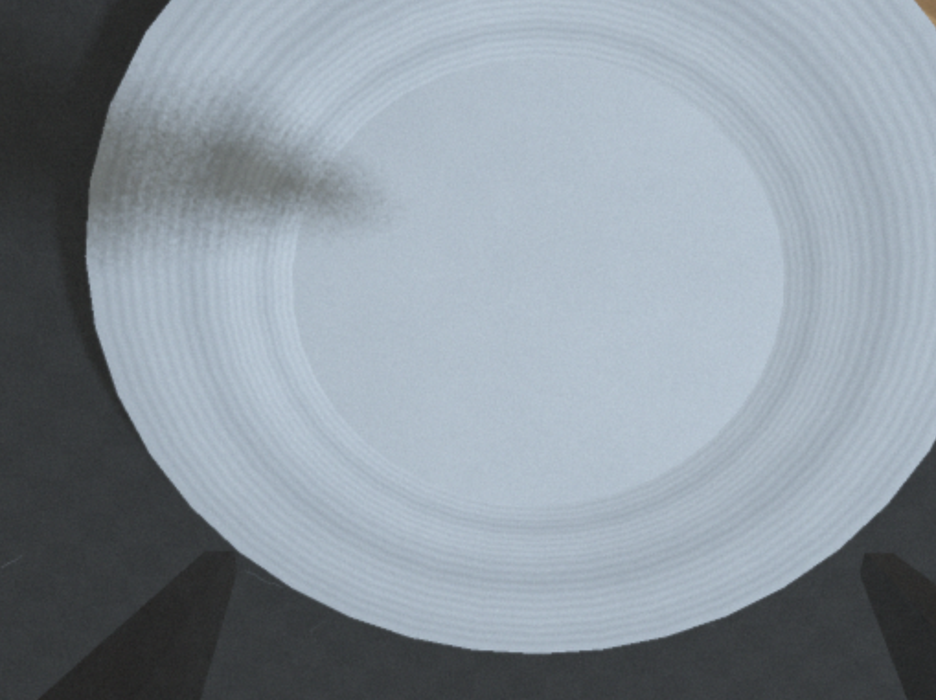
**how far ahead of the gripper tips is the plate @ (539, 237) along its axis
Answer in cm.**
roughly 11.4 cm

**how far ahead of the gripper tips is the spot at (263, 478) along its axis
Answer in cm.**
roughly 10.6 cm

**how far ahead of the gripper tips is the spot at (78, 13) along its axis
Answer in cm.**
roughly 12.2 cm

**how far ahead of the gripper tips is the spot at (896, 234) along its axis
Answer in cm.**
roughly 10.3 cm

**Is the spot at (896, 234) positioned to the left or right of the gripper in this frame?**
right

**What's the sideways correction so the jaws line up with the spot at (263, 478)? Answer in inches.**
left: 3.4 in

